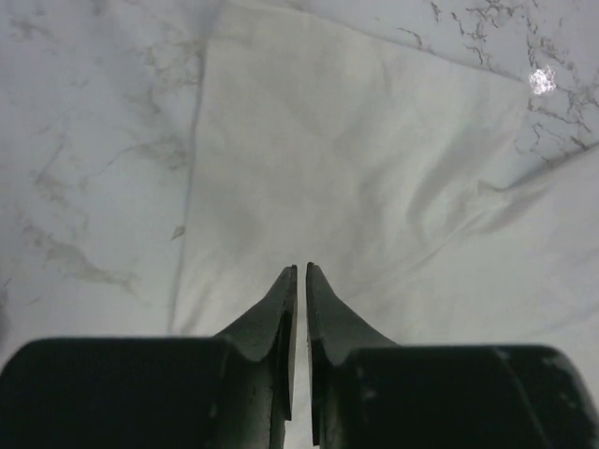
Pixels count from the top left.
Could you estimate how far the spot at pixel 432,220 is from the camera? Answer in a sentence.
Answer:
The depth is 213 mm.
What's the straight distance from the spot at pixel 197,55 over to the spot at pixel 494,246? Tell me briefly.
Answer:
About 199 mm, straight-line.
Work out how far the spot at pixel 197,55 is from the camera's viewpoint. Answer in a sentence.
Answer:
Its depth is about 185 mm.
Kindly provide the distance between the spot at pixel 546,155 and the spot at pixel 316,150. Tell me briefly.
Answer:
Roughly 132 mm in a straight line.
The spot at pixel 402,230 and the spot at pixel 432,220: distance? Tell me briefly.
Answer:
Around 18 mm, point to point.
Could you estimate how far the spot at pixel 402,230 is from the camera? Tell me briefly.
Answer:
213 mm or so.
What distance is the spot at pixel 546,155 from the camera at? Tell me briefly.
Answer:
Maybe 209 mm.
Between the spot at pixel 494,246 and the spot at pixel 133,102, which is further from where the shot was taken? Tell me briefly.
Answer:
The spot at pixel 494,246, by depth.
